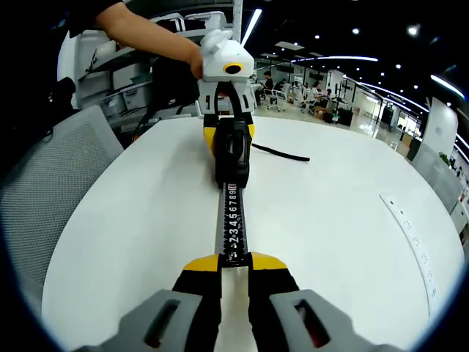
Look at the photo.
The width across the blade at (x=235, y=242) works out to 2 cm.
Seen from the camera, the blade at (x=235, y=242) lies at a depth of 13 cm.
